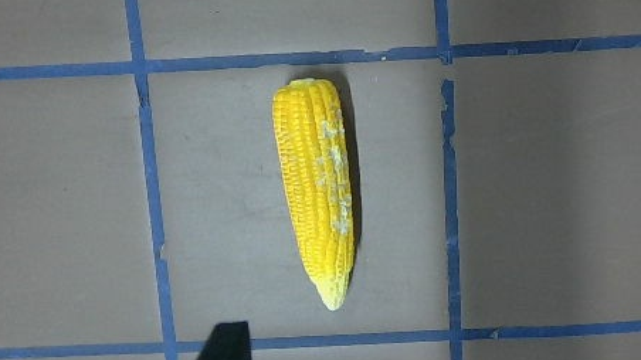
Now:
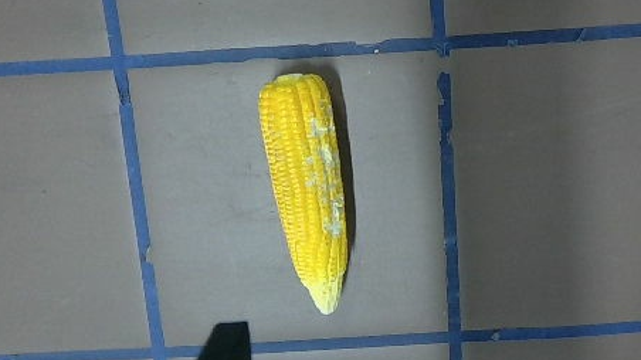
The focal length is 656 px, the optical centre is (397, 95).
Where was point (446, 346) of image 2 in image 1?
[446, 344]
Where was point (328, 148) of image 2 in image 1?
[337, 149]
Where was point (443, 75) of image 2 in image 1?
[446, 82]
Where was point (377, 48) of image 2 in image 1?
[385, 56]
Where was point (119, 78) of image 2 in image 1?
[139, 82]
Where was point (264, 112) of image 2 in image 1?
[278, 114]
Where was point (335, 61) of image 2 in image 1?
[344, 68]
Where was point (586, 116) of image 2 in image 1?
[582, 123]
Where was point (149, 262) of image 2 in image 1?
[163, 259]
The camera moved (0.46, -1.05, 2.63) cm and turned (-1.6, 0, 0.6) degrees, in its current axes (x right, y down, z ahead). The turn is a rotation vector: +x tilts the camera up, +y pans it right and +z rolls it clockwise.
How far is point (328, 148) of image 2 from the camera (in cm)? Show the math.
In image 1: (337, 149)
Lens distortion: small
With the camera's turn undone = (337, 149) rotated by (1.6, 0, -0.6) degrees = (338, 131)
Disparity in y = 131 − 148 = -17 px
Pixels from centre = 131 − 95 = 36 px
Depth = (focal length × move down − pixels from centre × move ahead) / disparity = (656 × (-1.05) − 36 × 2.63) / (-17) = (-688.8 − 94.68) / (-17) = -783.48 / (-17) = 46.1 cm
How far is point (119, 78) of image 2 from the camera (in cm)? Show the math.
In image 1: (139, 82)
Lens distortion: small
With the camera's turn undone = (139, 82) rotated by (1.6, 0, -0.6) degrees = (139, 66)
Disparity in x = 139 − 119 = 20 px
Pixels from centre = 139 − 397 = -258 px
Depth = (focal length × move right − pixels from centre × move ahead) / disparity = (656 × 0.46 − (-258) × 2.63) / 20 = (301.76 − (-678.54)) / 20 = 980.3 / 20 = 49.0 cm
